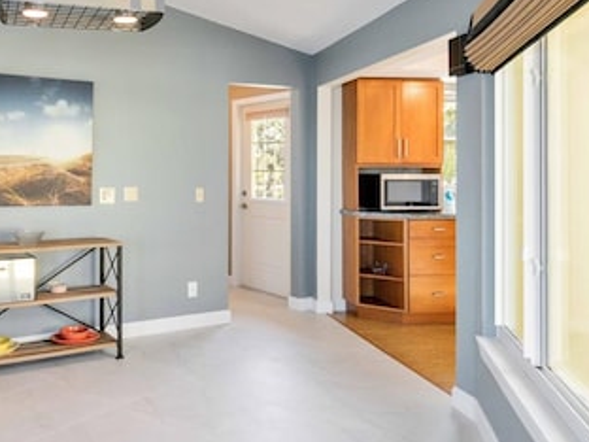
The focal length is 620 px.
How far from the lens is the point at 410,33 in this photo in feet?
13.1

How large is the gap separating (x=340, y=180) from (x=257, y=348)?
1991 mm

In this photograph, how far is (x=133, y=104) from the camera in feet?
14.8

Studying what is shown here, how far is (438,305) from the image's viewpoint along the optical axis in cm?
578

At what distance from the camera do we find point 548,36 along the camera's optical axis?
2.49 metres

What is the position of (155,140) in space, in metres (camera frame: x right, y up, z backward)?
(-1.08, 0.62, -4.68)

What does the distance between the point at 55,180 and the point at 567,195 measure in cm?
313

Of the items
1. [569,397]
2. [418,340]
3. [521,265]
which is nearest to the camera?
[569,397]

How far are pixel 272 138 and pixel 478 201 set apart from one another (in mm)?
3443

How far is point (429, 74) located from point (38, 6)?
3.89m

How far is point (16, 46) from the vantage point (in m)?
3.91

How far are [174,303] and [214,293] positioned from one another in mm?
376

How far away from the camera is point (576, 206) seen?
234 cm

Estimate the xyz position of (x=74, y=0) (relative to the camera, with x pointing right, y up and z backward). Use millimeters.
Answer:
(-1075, 1081, -2839)

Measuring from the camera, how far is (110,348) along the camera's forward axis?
171 inches

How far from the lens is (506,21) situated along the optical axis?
2301mm

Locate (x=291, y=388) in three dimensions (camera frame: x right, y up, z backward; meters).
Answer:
(-0.04, -0.98, -3.78)

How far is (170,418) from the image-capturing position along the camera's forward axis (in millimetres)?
3204

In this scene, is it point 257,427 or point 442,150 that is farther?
point 442,150

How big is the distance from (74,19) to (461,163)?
7.21ft

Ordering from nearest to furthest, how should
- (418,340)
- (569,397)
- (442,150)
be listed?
1. (569,397)
2. (418,340)
3. (442,150)

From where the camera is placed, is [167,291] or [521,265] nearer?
[521,265]
